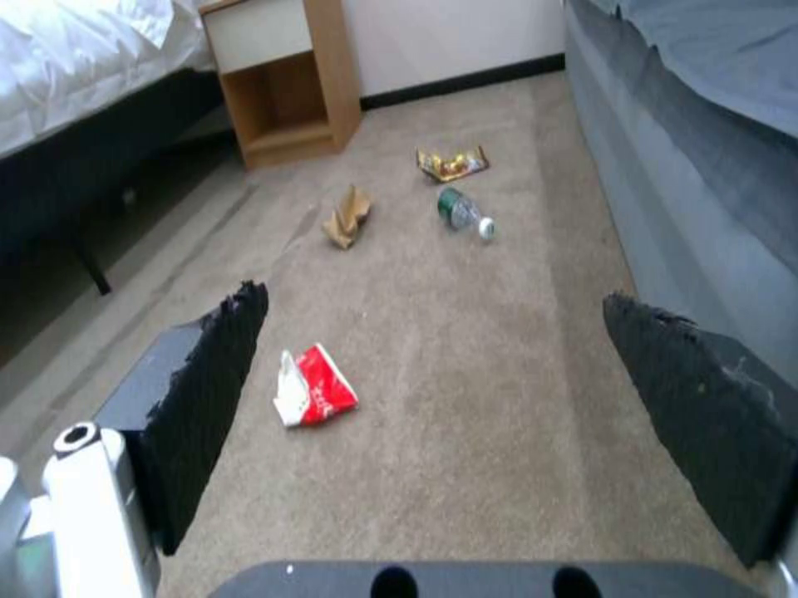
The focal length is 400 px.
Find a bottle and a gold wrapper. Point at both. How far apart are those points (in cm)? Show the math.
Bottle: pixel (458, 208), depth: about 88.8 cm
Gold wrapper: pixel (472, 160), depth: about 112.8 cm
Difference in the image plane: about 16.1 cm
Depth difference = 112.8 - 88.8 = 24.0 cm
Total distance = sqrt(difference in the image plane^2 + depth difference^2) = sqrt(16.1^2 + 24.0^2) = 28.9 cm
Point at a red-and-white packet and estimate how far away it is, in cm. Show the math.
Location: (314, 391)
Edges: (275, 398), (339, 370)
Apparent size = sqrt((339 - 275)^2 + (398 - 370)^2) = 70 px
Physical size: about 11.2 cm
Distance from the camera = focal length * physical size / apparent size = 400 * 11.2 / 70 = 64.0 cm
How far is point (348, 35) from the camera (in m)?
1.658
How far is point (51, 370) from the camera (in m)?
0.908
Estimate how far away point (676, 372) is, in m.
0.091
